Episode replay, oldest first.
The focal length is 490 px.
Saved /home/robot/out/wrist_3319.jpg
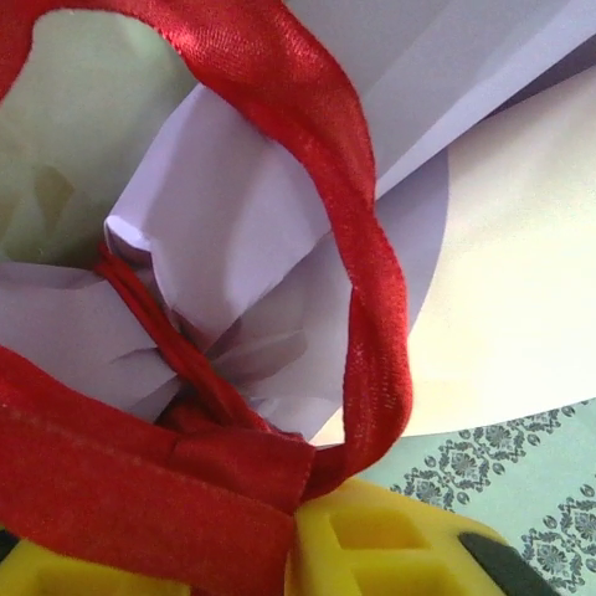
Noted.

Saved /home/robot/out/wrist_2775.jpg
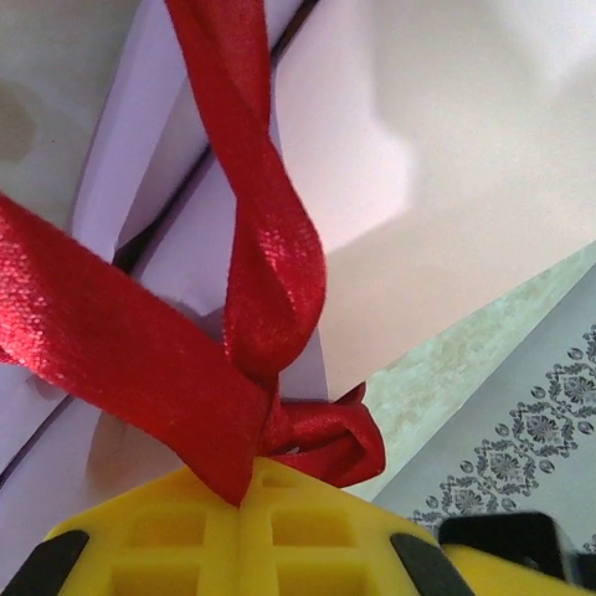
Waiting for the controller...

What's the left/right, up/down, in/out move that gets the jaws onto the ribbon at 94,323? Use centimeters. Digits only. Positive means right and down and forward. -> [-1.8, -4.2, -1.5]
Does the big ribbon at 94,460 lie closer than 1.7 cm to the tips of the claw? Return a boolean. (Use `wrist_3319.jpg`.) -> False
